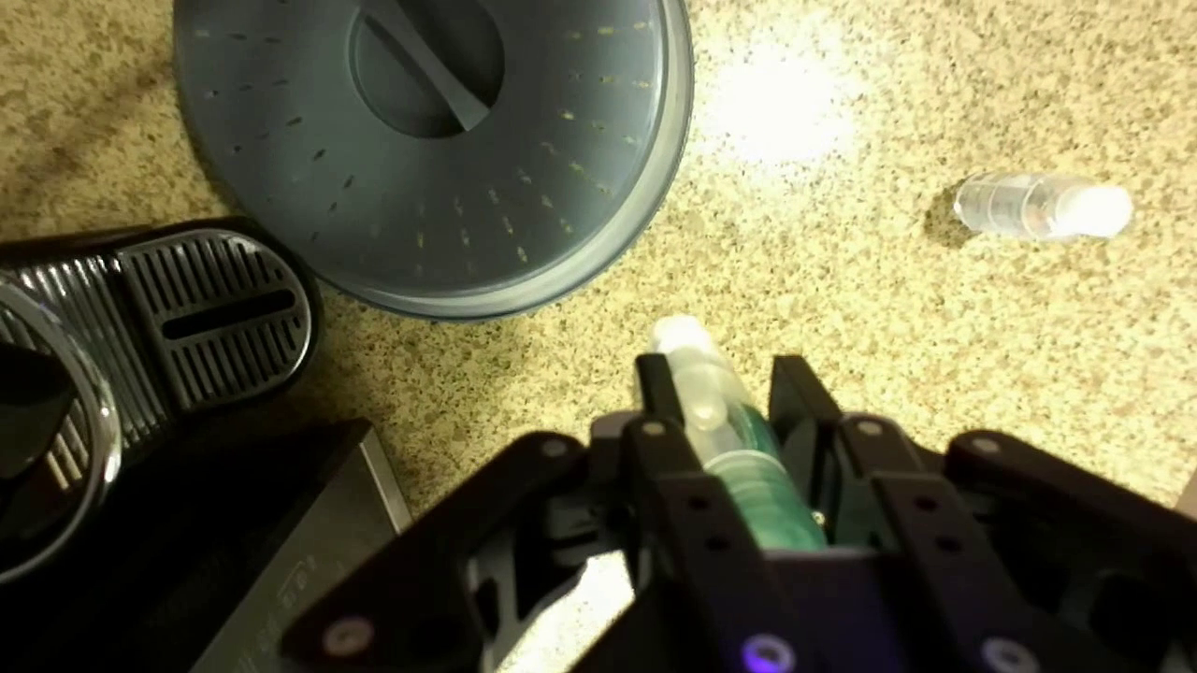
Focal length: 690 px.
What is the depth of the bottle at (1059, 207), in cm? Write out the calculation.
True size ≈ 9.4 cm
Endpoints: (955, 202), (1131, 211)
Size in the image = √((1131 − 955)² + (211 − 202)²) = 176 px
Depth = focal length × true size ÷ size in the image = 690 × 9.4 ÷ 176 = 36.9 cm
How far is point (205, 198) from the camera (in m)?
0.379
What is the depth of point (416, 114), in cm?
30.3
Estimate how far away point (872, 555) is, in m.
0.097
